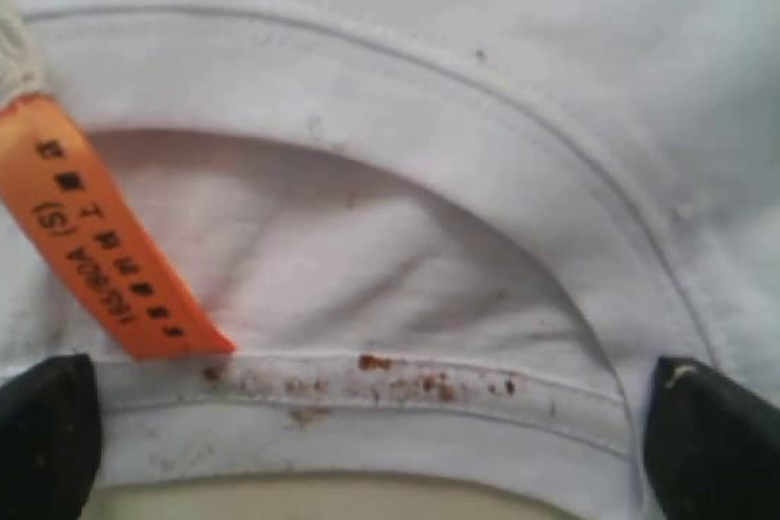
Give the depth of the orange tag relative to the camera. (in centimeters) Roughly is fine.

10cm

Along whichever side is longest, how long is the orange tag, in centimeters? Roughly is fine.

5cm

Depth estimate for the collar, please. (in centimeters) Roughly is fine.

12cm

Does a 3cm opening suffice to grasp the orange tag across its width? Reply YES or NO.

YES

